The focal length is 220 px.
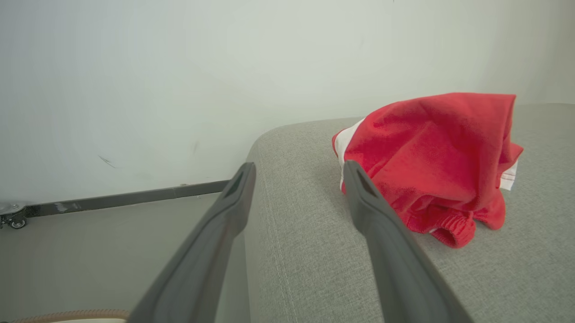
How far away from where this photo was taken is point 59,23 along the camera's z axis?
49.0cm

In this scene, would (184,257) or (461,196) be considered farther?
(461,196)

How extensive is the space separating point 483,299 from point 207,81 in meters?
0.729

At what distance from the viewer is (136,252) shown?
2.132ft

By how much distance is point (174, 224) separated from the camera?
0.738 meters

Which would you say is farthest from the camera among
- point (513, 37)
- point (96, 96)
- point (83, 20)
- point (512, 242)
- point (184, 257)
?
point (513, 37)

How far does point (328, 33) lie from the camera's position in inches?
25.08

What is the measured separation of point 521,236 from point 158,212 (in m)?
0.903

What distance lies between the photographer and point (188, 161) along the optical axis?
0.781 meters

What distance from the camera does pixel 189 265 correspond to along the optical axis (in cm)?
6.3

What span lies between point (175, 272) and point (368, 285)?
18.6 centimetres

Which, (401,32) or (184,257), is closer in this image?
(184,257)

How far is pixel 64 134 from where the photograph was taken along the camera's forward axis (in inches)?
25.03

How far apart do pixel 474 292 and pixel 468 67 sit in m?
0.958

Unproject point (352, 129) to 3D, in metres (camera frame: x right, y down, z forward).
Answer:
(0.071, -0.052, 0.236)

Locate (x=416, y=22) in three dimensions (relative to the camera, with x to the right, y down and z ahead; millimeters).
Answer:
(404, -484, 661)

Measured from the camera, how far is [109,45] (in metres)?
0.540

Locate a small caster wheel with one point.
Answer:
(19, 223)
